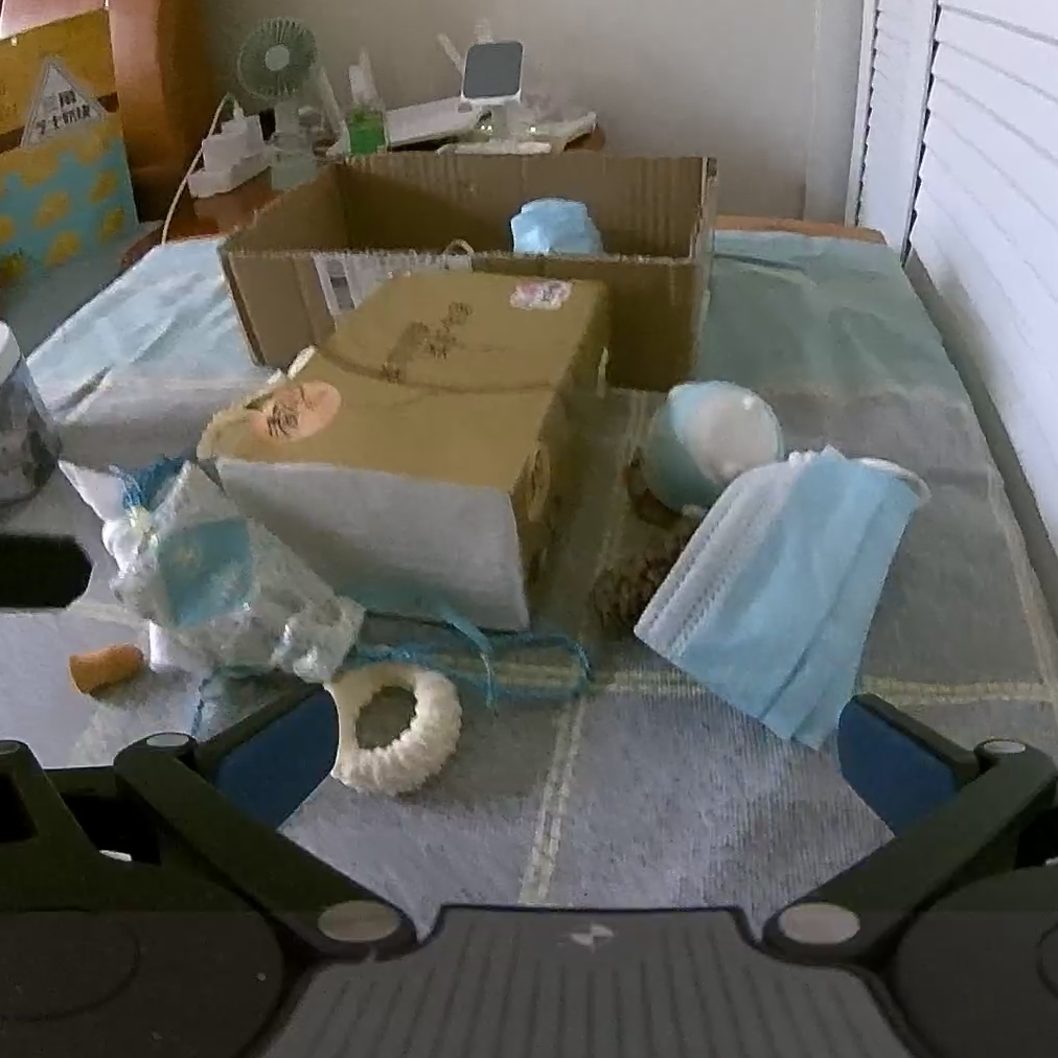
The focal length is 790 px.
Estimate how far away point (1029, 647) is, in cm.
22.2
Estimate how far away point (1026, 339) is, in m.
0.30
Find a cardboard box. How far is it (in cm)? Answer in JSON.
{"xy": [394, 202], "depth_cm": 43.2}
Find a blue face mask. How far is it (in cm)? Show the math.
Position in the image: (765, 603)
Endpoints: (706, 518), (870, 620)
Span in the image = √((870 − 706)² + (620 − 518)²) = 193 px
Actual span ≈ 5.3 cm
Distance = focal length × actual span ÷ span in the image = 790 × 5.3 ÷ 193 = 21.7 cm
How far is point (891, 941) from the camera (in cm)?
5.3
